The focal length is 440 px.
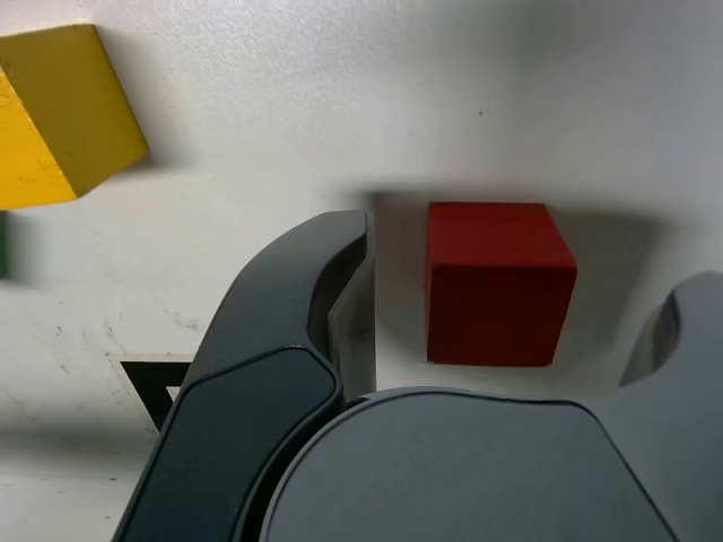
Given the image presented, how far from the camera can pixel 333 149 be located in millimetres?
142

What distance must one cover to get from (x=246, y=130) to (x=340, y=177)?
3.4cm

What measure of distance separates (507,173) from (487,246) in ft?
0.110

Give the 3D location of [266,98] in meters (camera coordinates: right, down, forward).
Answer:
(-0.028, -0.053, 0.135)

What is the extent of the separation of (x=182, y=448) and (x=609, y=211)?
0.471 feet

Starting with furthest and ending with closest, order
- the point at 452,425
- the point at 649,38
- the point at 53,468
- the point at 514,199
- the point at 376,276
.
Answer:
the point at 53,468, the point at 376,276, the point at 514,199, the point at 649,38, the point at 452,425

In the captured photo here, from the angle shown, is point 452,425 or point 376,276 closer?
point 452,425

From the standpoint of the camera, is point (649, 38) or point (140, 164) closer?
point (649, 38)

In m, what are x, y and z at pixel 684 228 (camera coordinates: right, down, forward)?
(0.109, -0.014, 0.146)

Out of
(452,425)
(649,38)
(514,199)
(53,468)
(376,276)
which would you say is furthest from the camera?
(53,468)

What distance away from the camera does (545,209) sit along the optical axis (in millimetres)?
142

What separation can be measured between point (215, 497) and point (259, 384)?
1.8cm

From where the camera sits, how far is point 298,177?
0.149m

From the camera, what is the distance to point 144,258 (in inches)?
6.94

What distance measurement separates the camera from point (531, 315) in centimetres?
11.9

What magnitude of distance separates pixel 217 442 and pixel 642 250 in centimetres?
15.2

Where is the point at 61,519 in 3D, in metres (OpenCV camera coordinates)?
(-0.224, 0.188, 0.330)

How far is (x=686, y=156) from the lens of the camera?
13.2 cm

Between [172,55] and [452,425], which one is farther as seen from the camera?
[172,55]

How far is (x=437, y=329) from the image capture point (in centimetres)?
12.6

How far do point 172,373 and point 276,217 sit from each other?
110mm

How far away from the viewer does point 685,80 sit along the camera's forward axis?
0.121 m

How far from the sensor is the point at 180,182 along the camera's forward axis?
0.155 metres
